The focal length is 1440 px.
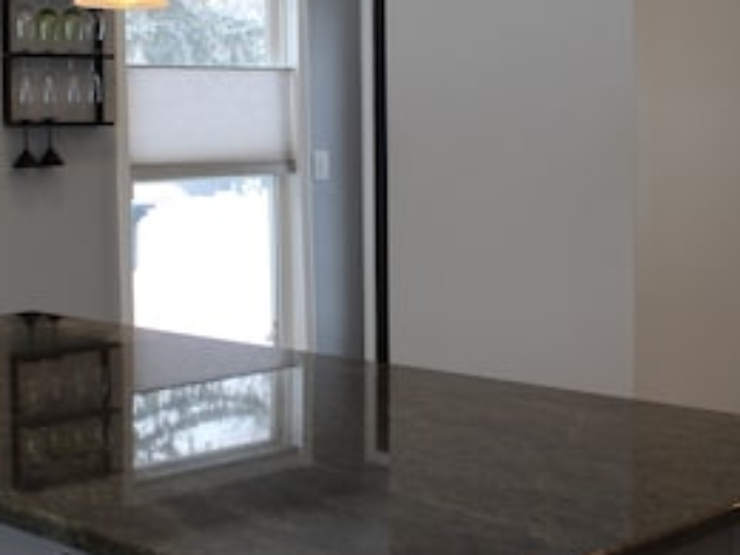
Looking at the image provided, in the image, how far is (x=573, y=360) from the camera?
11.7 feet

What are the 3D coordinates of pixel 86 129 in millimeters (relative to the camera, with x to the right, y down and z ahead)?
(-1088, -568, 5466)

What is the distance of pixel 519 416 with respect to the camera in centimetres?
225

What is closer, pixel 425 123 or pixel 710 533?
pixel 710 533

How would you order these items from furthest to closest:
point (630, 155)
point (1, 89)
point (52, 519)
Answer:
point (1, 89) → point (630, 155) → point (52, 519)

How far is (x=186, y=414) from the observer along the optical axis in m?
2.25

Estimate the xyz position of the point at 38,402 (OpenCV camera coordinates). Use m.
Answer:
(-0.54, 0.20, 2.33)

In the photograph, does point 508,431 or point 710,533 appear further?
point 508,431

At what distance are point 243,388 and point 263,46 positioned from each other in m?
3.87

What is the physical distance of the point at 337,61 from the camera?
6.28m

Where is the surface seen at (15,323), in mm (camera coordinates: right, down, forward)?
(-806, 104, 3250)

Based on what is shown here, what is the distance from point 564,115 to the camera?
3.52 meters

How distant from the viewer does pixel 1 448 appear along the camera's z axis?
6.62 ft

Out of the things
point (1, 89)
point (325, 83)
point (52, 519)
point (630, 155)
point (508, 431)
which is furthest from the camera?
point (325, 83)

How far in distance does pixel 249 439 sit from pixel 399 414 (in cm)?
29

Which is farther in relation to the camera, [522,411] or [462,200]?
[462,200]

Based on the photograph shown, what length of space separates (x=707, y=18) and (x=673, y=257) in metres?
0.63

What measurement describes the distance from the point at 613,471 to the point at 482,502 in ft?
0.77

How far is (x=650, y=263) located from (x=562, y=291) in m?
0.23

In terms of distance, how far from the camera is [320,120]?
6249 millimetres

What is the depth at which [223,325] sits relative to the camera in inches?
240

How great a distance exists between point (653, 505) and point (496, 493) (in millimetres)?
187

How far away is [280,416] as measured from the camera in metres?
2.22
